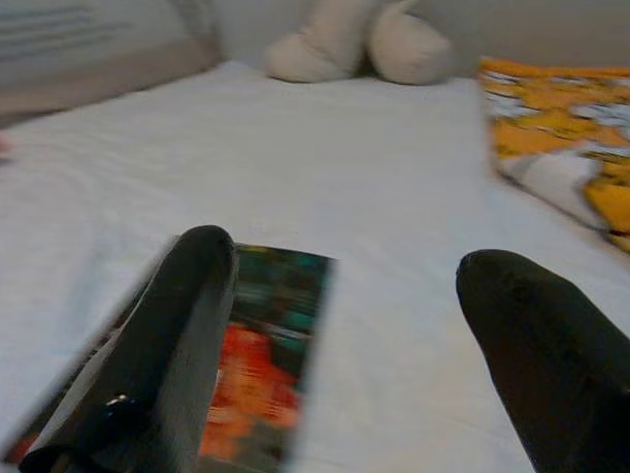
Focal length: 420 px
1. Compare the depth of the surface at x=48, y=108 and the surface at x=436, y=214. Which is farther?
The surface at x=48, y=108
2. How far is the surface at x=338, y=265 from the surface at x=48, y=108?
29.9 inches
3. How much farther off is the surface at x=100, y=49 than the surface at x=338, y=265?
20.3 inches
